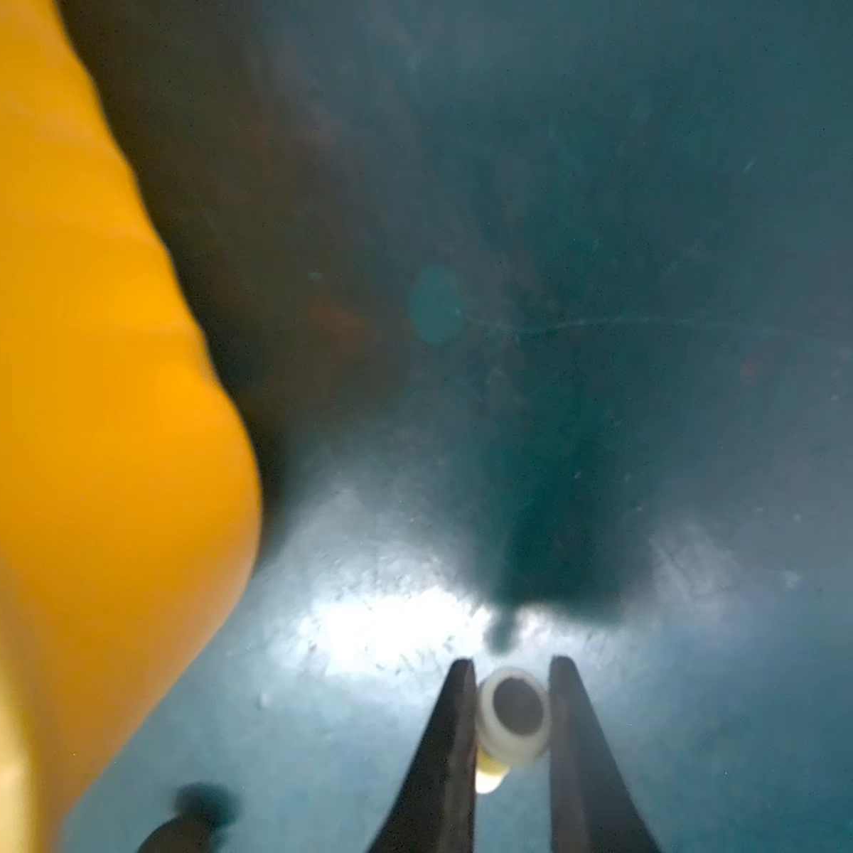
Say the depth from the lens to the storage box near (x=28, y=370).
5.8 centimeters
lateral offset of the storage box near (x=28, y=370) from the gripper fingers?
5.7 centimeters to the left
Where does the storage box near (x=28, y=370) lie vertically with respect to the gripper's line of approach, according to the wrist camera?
6.7 centimeters up
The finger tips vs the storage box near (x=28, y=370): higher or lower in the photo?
lower
